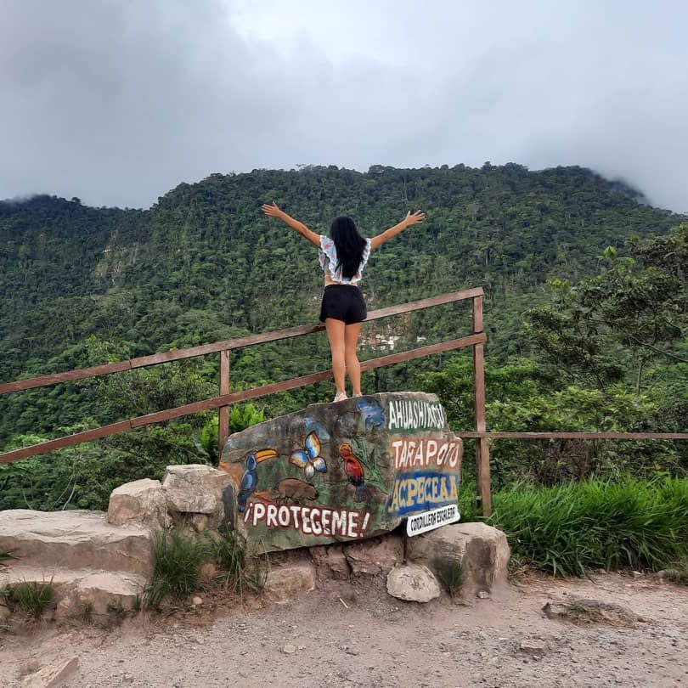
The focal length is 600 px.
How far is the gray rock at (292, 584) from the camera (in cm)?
354.3
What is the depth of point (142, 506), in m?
3.545
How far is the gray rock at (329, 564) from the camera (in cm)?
371.3
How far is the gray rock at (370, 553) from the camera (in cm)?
374.2
